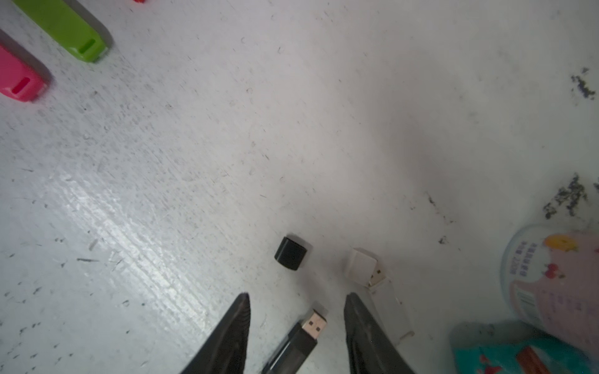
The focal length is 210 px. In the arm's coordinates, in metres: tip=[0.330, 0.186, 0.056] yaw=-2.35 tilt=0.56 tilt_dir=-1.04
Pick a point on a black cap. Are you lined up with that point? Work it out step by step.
Black cap: at (290, 253)
Spot straight below the gripper: (288, 273)
Gap right in the picture ~ 0.000 m
Gap up in the picture ~ 0.013 m
Picture right, in the arm's axes = (cos(yaw), sin(yaw)) = (cos(-2.35), sin(-2.35)) = (-0.703, -0.711)
Picture up, in the arm's axes = (-sin(yaw), cos(yaw)) = (0.711, -0.703)
Move = gap right * picture right + gap up * picture up = 0.000 * (-0.703, -0.711) + 0.013 * (0.711, -0.703) = (0.009, -0.009) m
Target = tip + move = (0.330, 0.186) + (0.009, -0.009) = (0.339, 0.177) m
Distance to move = sqrt(0.009**2 + (-0.009)**2) = 0.013 m
Lined up (within 0.02 m)? 0.013 < 0.02, so yes
